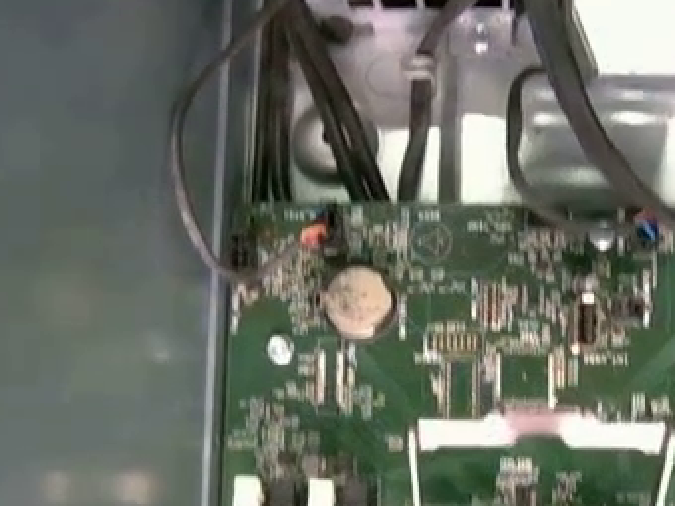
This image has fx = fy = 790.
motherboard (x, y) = (473,312)
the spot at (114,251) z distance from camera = 18.0 cm
